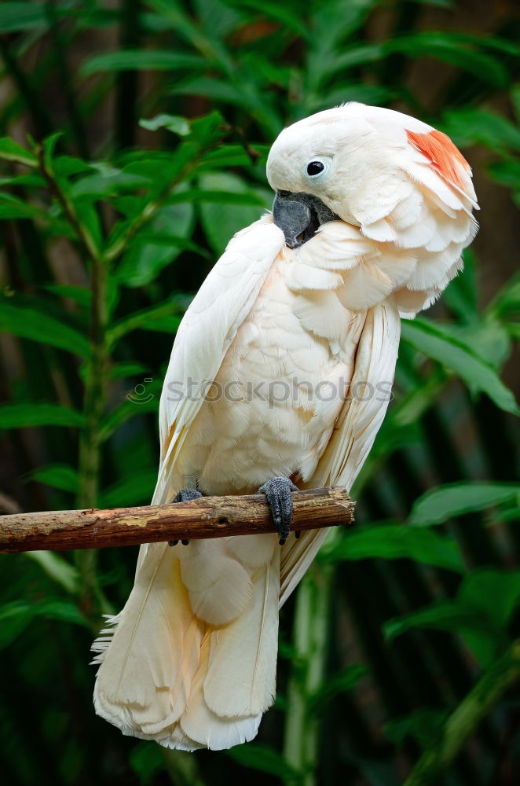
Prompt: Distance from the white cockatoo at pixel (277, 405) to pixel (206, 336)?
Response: 6.5 centimeters

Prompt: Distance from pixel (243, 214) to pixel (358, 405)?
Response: 21.6 centimeters

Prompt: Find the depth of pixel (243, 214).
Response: 88.6 centimeters

